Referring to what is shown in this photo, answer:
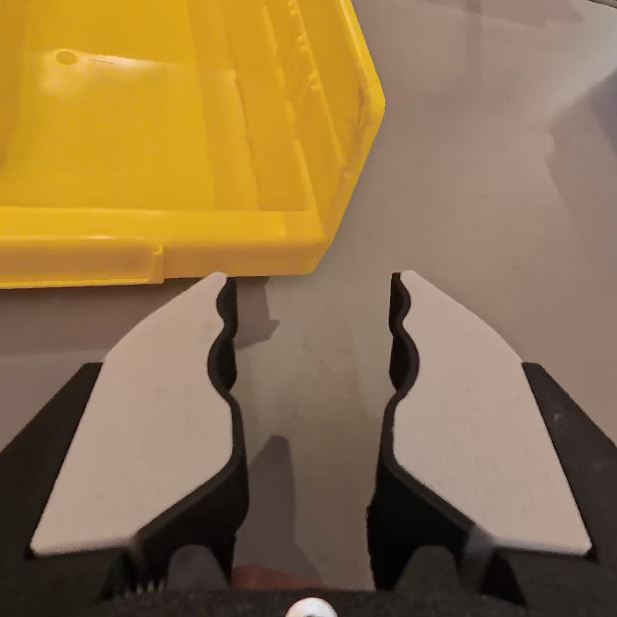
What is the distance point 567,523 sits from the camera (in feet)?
0.20

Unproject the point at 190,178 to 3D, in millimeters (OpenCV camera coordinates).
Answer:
(-60, -66, 235)

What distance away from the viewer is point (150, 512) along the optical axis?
0.07 metres

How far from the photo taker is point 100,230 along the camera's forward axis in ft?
0.51

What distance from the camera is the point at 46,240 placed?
148mm

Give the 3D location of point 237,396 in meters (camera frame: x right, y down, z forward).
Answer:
(-0.030, 0.037, 0.192)

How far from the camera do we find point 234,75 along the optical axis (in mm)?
279

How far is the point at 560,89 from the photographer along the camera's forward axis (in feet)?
1.28

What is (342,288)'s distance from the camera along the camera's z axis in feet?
0.76

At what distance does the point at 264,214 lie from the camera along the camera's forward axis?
0.578 ft

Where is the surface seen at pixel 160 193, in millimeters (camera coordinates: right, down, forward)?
(-73, -57, 227)

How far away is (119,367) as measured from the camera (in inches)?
3.60
